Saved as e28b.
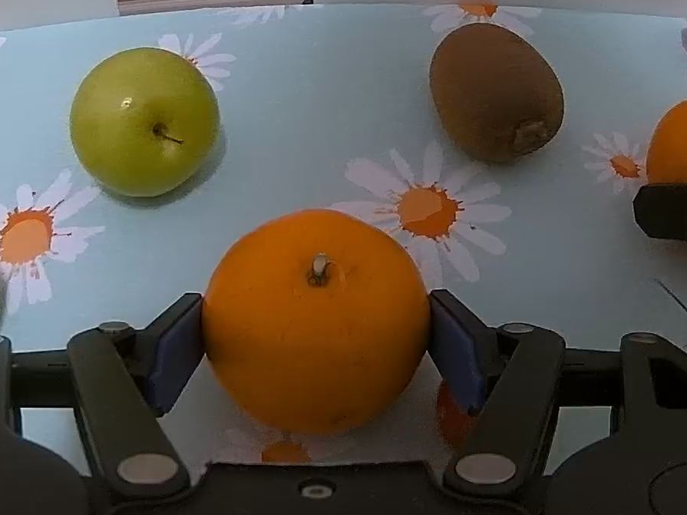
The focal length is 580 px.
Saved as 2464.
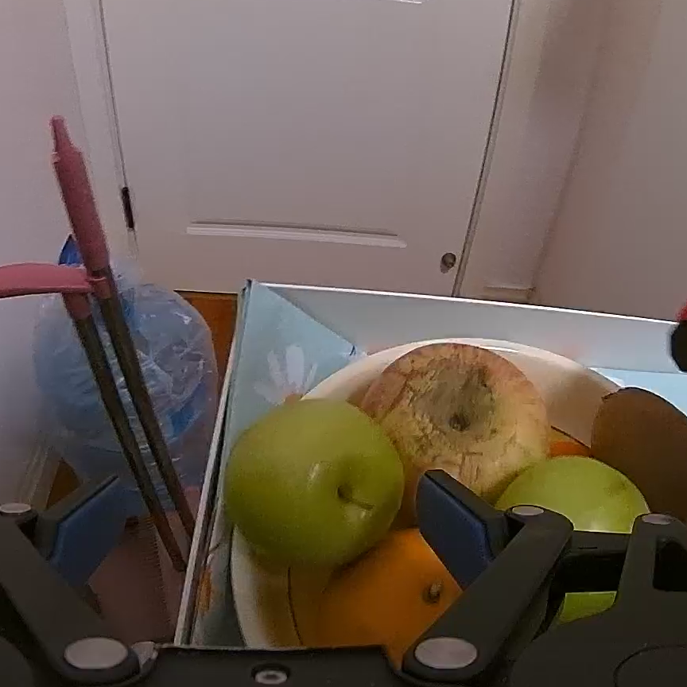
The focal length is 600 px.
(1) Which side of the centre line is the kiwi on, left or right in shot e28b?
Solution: right
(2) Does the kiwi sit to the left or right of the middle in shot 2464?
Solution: right
